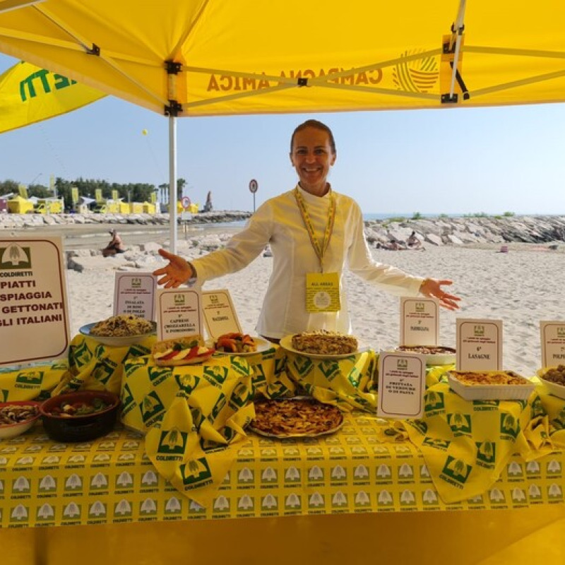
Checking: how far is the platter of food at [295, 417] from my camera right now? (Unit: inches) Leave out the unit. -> 74.3
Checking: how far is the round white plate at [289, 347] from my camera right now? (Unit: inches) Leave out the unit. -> 81.6
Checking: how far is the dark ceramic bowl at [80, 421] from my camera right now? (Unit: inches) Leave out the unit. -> 68.1
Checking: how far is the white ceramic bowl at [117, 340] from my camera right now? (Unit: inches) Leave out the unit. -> 75.8
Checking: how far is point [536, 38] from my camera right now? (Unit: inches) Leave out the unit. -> 110.8
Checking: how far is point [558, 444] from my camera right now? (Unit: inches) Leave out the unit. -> 70.3
